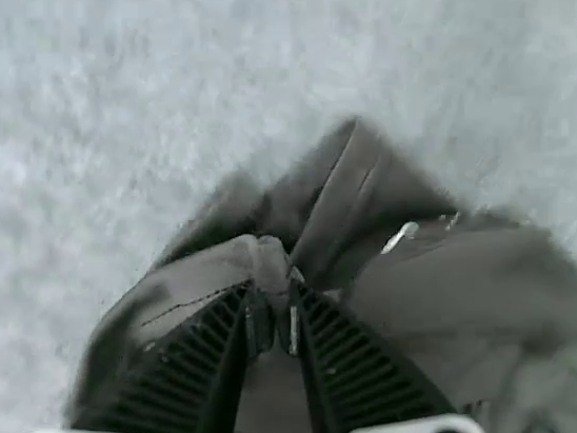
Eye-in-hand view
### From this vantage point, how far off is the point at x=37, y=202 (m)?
Depth: 0.152 m.

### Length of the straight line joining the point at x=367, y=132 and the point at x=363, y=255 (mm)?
Somewhere around 42 mm.

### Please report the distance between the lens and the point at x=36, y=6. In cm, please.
About 14.3 cm.

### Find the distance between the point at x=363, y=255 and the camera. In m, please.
Maybe 0.159 m.

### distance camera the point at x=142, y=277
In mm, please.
About 150 mm from the camera.

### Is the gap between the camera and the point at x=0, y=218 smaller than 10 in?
Yep.

